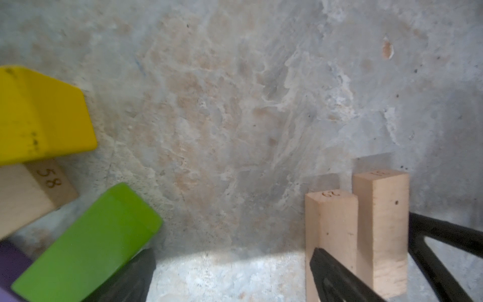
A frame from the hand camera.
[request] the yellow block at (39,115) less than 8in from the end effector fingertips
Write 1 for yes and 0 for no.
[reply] 1
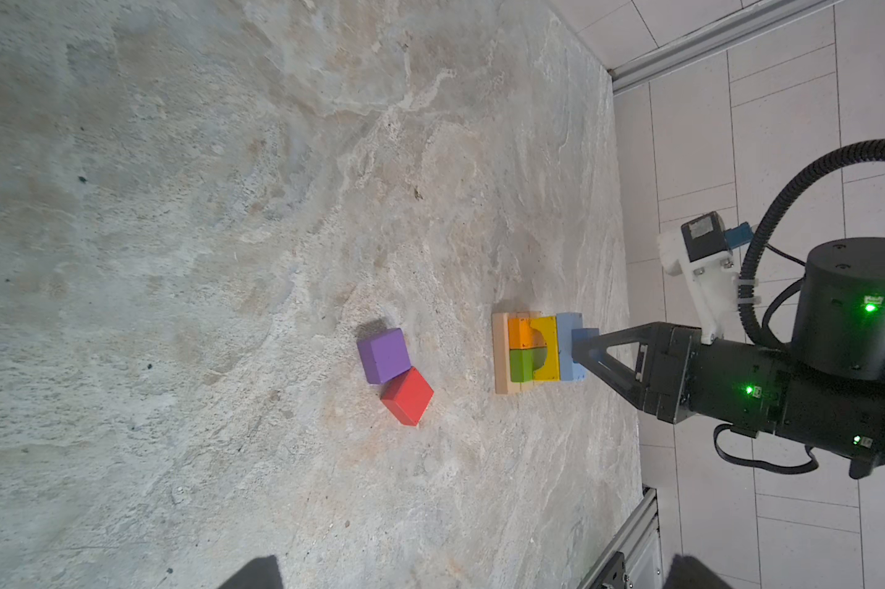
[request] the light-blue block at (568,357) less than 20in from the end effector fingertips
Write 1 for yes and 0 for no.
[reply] 1
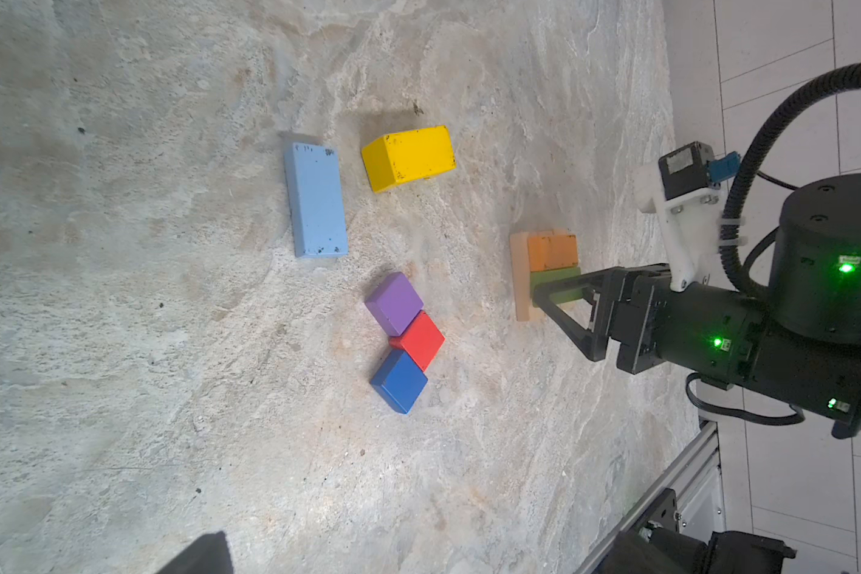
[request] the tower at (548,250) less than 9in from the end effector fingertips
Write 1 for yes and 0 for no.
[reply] 0
